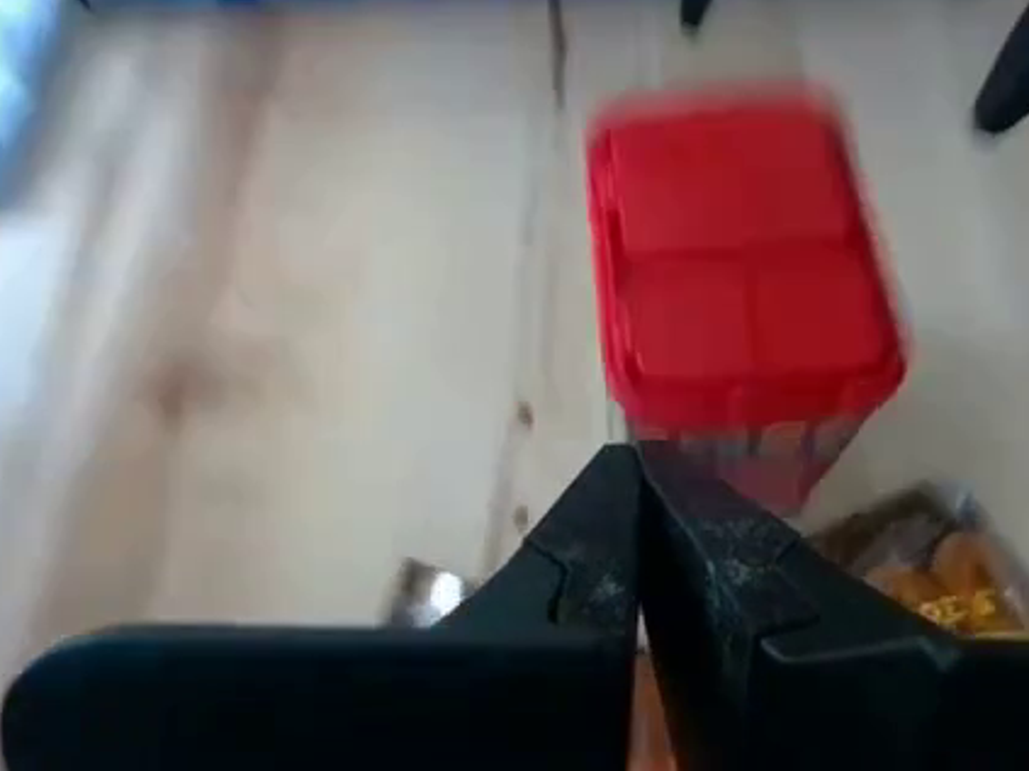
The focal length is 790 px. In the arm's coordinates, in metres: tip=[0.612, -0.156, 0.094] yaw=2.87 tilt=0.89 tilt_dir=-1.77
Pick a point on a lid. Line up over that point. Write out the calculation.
Lid: at (750, 331)
Going straight down, the gripper lands at: (630, 609)
Error right in the image ≈ 0.020 m
Error up in the image ≈ 0.023 m
Image right, in the arm's axes = (cos(yaw), sin(yaw)) = (cos(2.87), sin(2.87)) = (-0.963, 0.268)
Image up, in the arm's axes = (-sin(yaw), cos(yaw)) = (-0.268, -0.963)
Move = error right × image right + error up × image up = 0.020 × (-0.963, 0.268) + 0.023 × (-0.268, -0.963) = (-0.025, -0.017) m
New position = tip + move = (0.612, -0.156) + (-0.025, -0.017) = (0.587, -0.173) m
Length of the move = √((-0.025)² + (-0.017)²) = 0.030 m
Lined up to begin with (within 0.02 m)? 0.030 ≥ 0.02, so no
